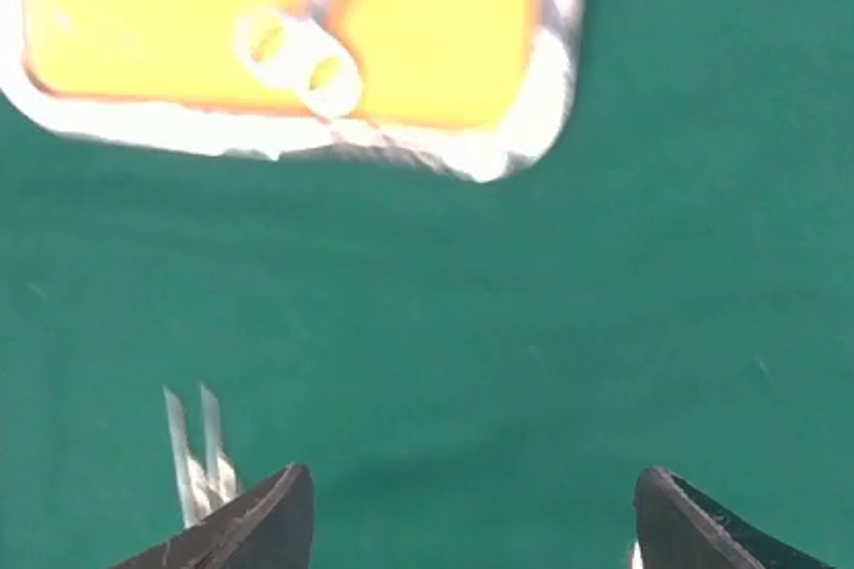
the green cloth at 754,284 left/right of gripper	right
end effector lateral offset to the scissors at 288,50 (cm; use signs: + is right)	-8.1
